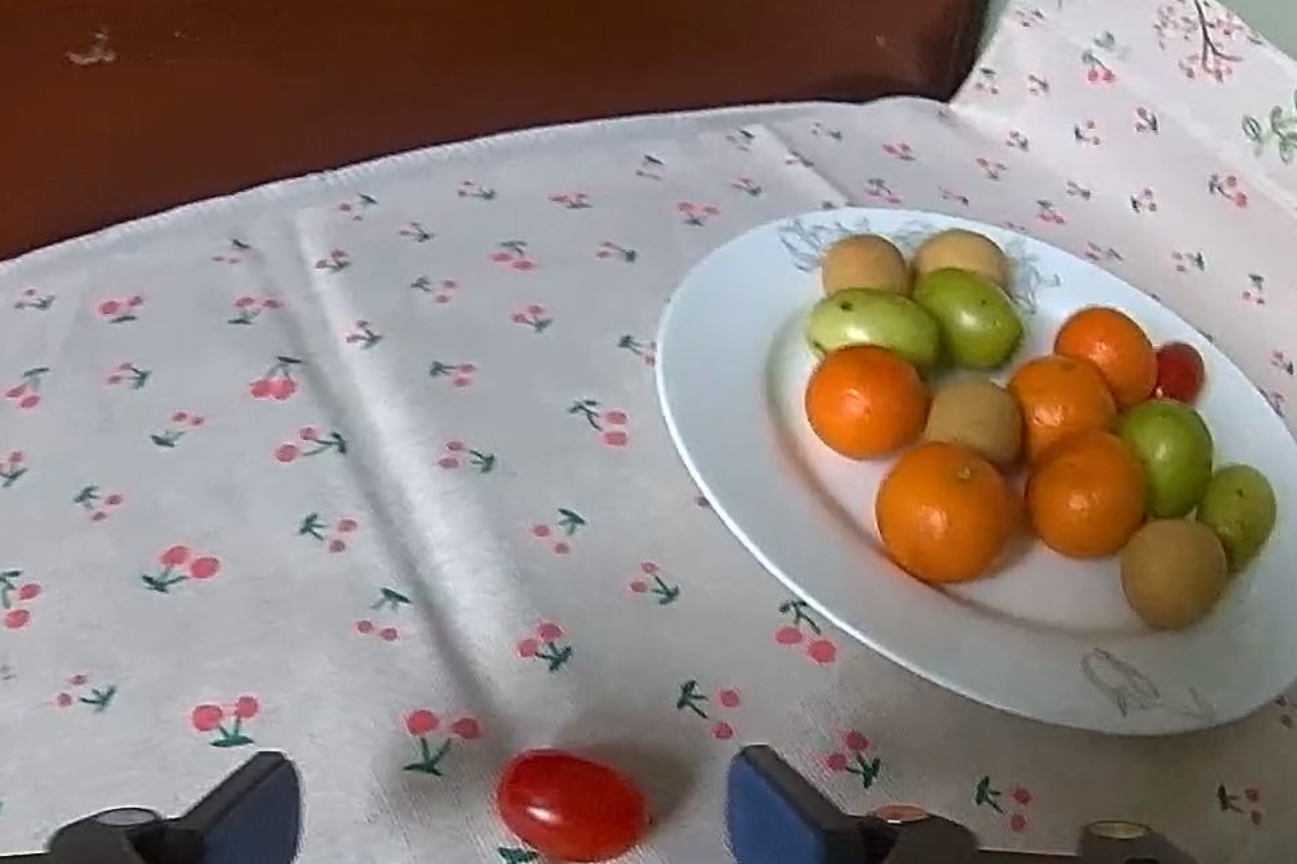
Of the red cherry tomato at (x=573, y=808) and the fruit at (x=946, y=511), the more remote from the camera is the fruit.
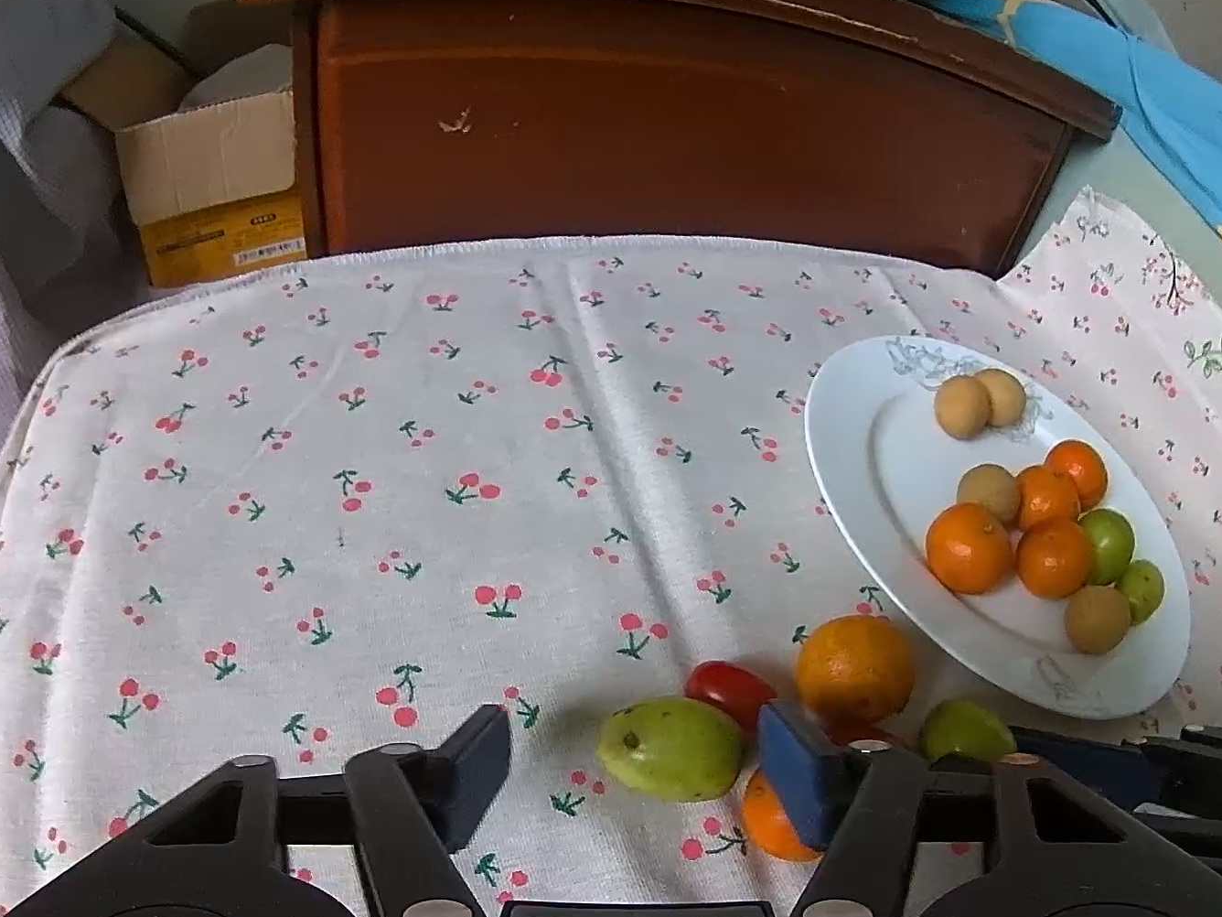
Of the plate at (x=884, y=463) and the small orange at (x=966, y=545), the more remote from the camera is the plate.
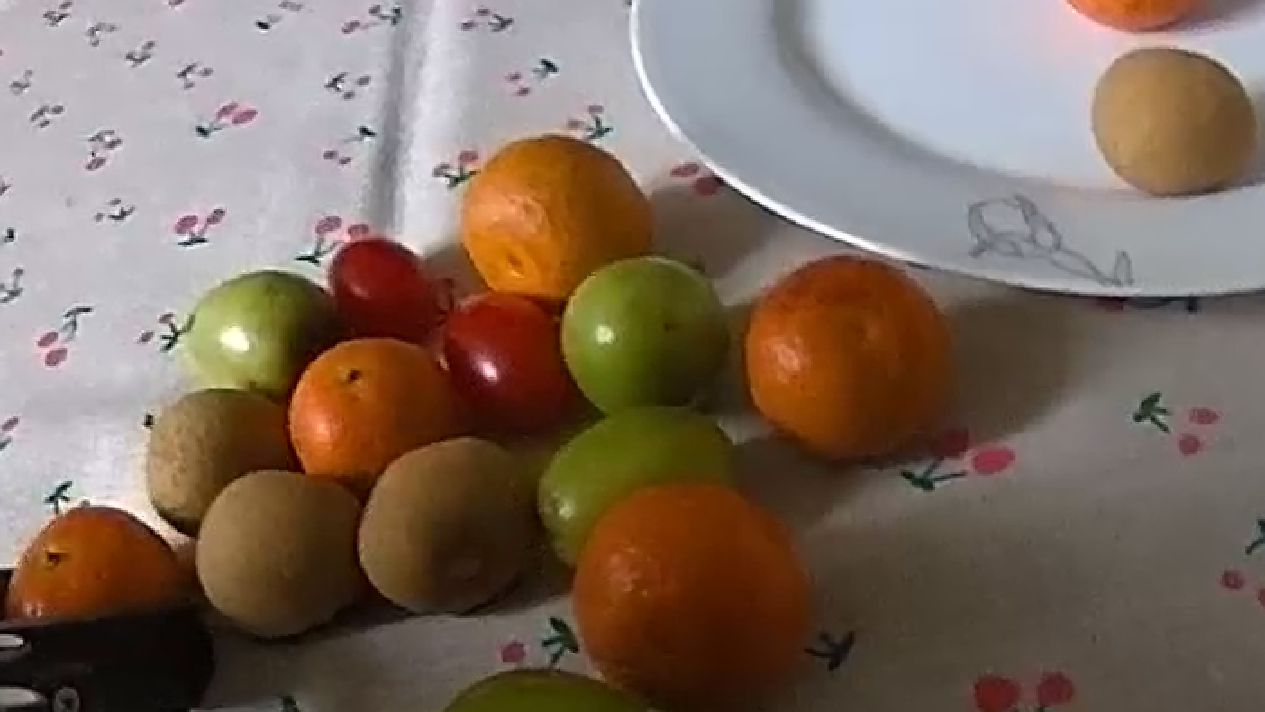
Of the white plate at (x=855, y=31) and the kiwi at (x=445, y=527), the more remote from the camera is the white plate.
